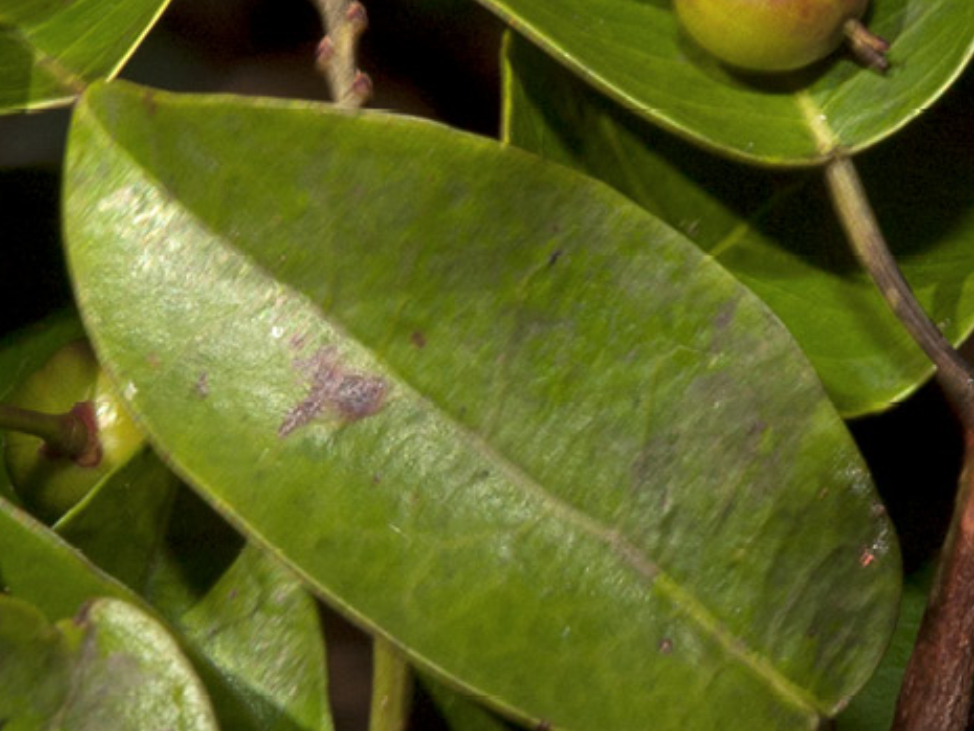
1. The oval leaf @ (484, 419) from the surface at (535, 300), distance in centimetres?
0.5 centimeters
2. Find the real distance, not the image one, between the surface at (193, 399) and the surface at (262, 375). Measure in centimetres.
0.3 centimeters
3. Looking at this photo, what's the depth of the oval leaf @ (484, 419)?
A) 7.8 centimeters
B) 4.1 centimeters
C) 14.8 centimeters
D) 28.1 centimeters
C
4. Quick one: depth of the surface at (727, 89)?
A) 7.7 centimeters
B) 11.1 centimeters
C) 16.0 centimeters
C
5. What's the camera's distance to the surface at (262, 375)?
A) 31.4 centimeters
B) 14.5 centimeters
B
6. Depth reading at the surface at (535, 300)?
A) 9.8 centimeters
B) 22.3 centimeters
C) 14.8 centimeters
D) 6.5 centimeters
C
